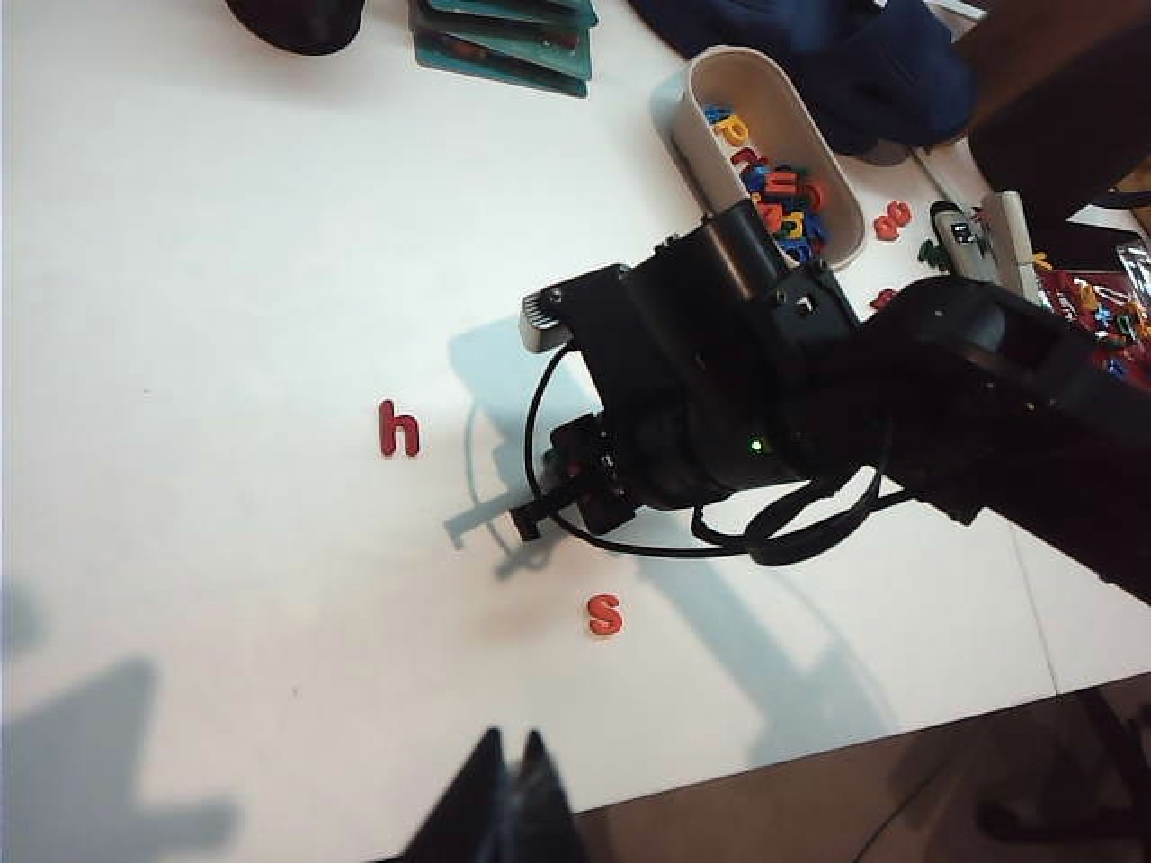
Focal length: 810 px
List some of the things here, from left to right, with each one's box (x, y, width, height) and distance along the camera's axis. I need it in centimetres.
- red letter h: [379, 399, 40, 58]; 45.8 cm
- red letter s: [586, 593, 36, 43]; 48.1 cm
- dark blue cap: [631, 0, 346, 153]; 65.0 cm
- beige plastic container: [671, 47, 194, 223]; 65.4 cm
- white and black device: [930, 201, 68, 81]; 75.3 cm

